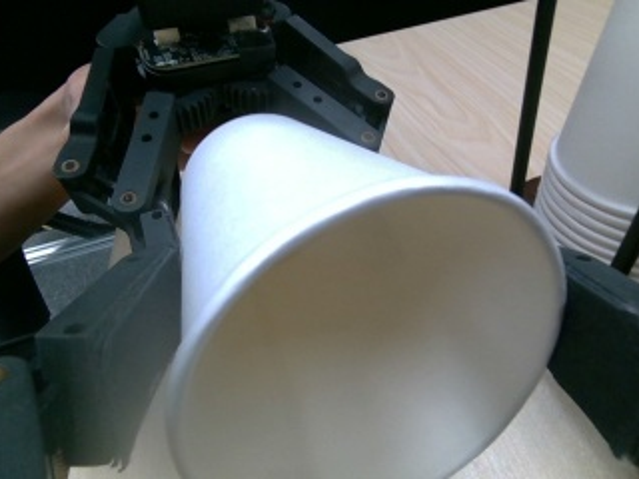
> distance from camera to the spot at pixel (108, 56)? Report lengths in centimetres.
14.6 centimetres
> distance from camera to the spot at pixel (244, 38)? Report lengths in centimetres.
16.0 centimetres
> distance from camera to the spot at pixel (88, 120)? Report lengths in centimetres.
13.0 centimetres
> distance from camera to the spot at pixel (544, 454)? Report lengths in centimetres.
15.0 centimetres
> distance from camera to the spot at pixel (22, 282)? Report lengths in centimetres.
43.0 centimetres
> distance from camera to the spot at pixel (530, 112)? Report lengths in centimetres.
18.4 centimetres
